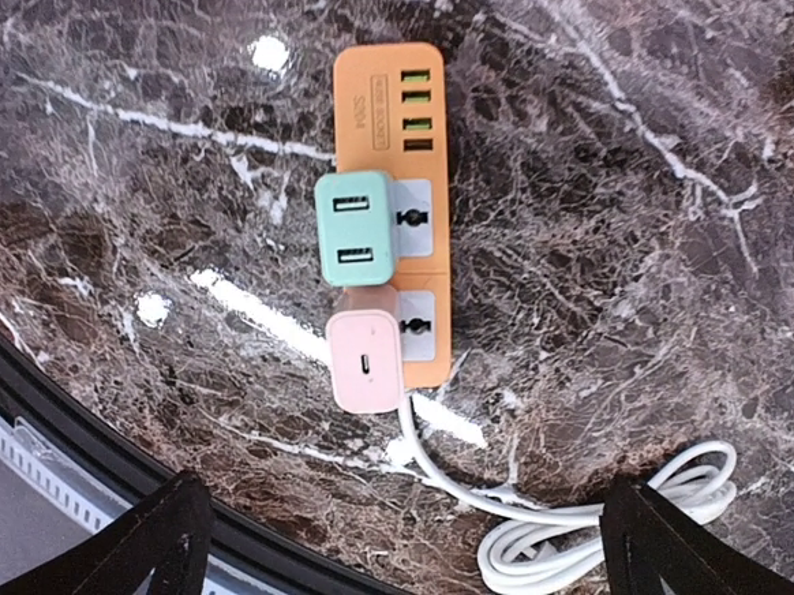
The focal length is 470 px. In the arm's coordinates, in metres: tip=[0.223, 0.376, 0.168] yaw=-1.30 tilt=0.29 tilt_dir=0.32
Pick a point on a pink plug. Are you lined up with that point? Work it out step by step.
Pink plug: pixel (363, 336)
Spot straight below the gripper: (414, 340)
Error right in the picture ~ -0.019 m
Error up in the picture ~ 0.016 m
Picture right, in the arm's axes = (cos(yaw), sin(yaw)) = (cos(-1.30), sin(-1.30)) = (0.267, -0.964)
Picture up, in the arm's axes = (-sin(yaw), cos(yaw)) = (0.964, 0.267)
Move = error right * picture right + error up * picture up = -0.019 * (0.267, -0.964) + 0.016 * (0.964, 0.267) = (0.010, 0.023) m
New position = tip + move = (0.223, 0.376) + (0.010, 0.023) = (0.233, 0.399) m
Length of the move = sqrt(0.010**2 + 0.023**2) = 0.025 m
Lined up (within 0.02 m)? 0.025 >= 0.02, so no
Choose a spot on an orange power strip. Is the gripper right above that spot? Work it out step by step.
Orange power strip: pixel (390, 111)
Spot straight below the gripper: (414, 340)
Error right in the picture ~ -0.010 m
Error up in the picture ~ 0.103 m
Picture right, in the arm's axes = (cos(yaw), sin(yaw)) = (cos(-1.30), sin(-1.30)) = (0.267, -0.964)
Picture up, in the arm's axes = (-sin(yaw), cos(yaw)) = (0.964, 0.267)
Move = error right * picture right + error up * picture up = -0.010 * (0.267, -0.964) + 0.103 * (0.964, 0.267) = (0.097, 0.037) m
New position = tip + move = (0.223, 0.376) + (0.097, 0.037) = (0.320, 0.413) m
Length of the move = sqrt(0.097**2 + 0.037**2) = 0.104 m
Lined up (within 0.02 m)? 0.104 >= 0.02, so no
